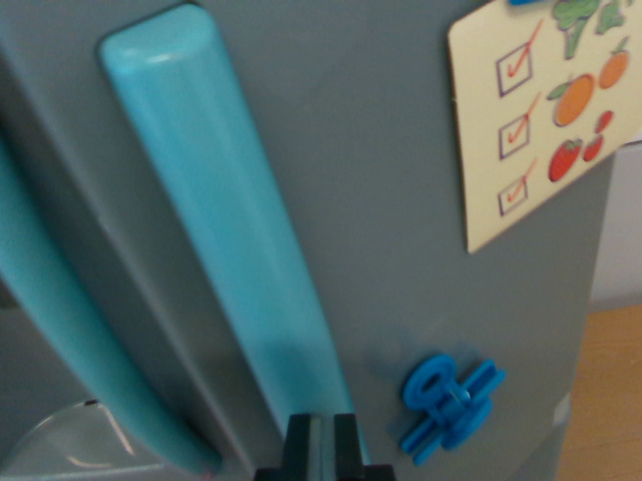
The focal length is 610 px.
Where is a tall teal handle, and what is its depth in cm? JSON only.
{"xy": [168, 67], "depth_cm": 10.1}
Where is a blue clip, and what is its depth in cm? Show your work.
Position in the image: (457, 408)
Edges: (401, 444), (483, 362)
Size in the image = √((483 − 401)² + (444 − 362)²) = 116 px
Actual size ≈ 4.4 cm
Distance = focal length × actual size ÷ size in the image = 610 × 4.4 ÷ 116 = 23.1 cm
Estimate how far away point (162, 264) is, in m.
0.13
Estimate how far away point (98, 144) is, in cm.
10.9
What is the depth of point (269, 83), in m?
0.12
